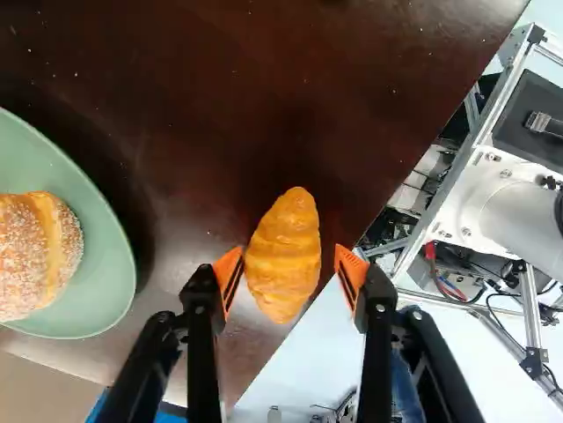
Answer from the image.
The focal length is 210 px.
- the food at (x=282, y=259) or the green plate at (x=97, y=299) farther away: the green plate
